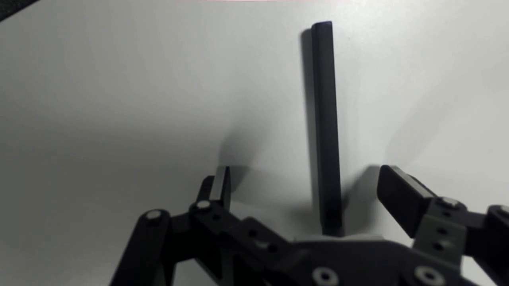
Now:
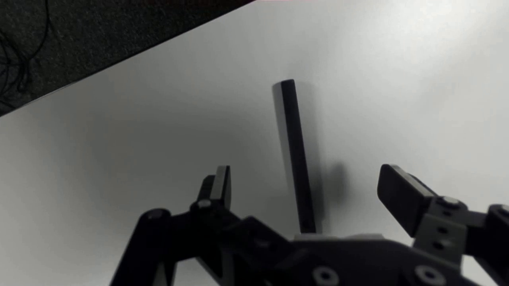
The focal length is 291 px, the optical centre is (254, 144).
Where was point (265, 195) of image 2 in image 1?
hidden
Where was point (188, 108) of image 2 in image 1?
[86, 94]
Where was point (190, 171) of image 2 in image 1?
[104, 178]
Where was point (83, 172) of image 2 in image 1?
out of view
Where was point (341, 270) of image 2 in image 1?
on the gripper
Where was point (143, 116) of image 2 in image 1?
[25, 112]
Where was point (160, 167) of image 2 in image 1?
[62, 178]
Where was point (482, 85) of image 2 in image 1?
[438, 26]
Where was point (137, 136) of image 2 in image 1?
[22, 140]
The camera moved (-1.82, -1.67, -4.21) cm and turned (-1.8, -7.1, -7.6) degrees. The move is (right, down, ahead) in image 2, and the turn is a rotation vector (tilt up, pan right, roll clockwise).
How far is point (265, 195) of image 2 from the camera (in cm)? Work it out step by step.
Match in image 1: hidden, so can't triangulate
Depth by eye ≈ 21.8 cm
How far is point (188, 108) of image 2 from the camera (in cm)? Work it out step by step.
Match in image 1: (86, 94)
Lens distortion: small
With the camera's turn undone = (86, 94) rotated by (1.8, 7.1, 7.6) degrees = (138, 69)
Disparity in x = 138 − 188 = -50 px
Pixels from centre = 138 − 254 = -116 px
Depth = (focal length × move right − pixels from centre × move ahead) / disparity = (291 × (-1.82) − (-116) × (-4.21)) / (-50) = (-529.62 − 488.36) / (-50) = -1017.98 / (-50) = 20.4 cm
